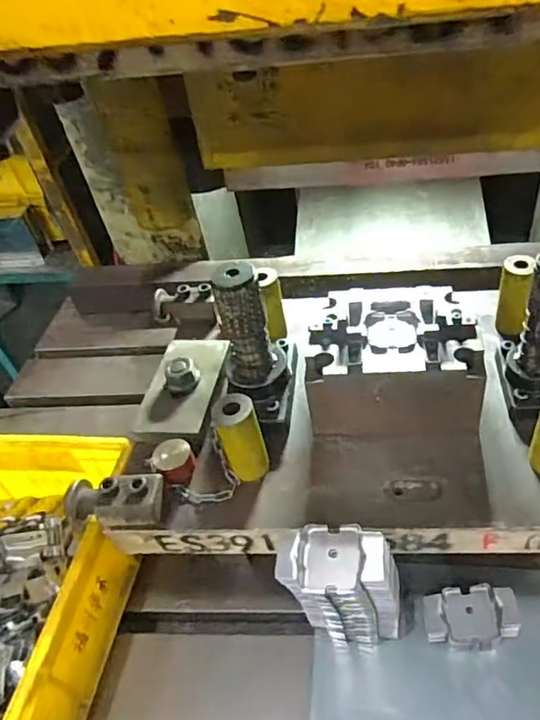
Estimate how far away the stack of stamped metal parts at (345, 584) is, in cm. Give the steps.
Endpoints: (275, 576), (399, 576)
Real span ≈ 11.5 cm
Span in the image = 399 - 275 = 124 px
Focal length ≈ 540 px
Distance = focal length * real span / span in the image = 540 * 11.5 / 124 = 50.1 cm
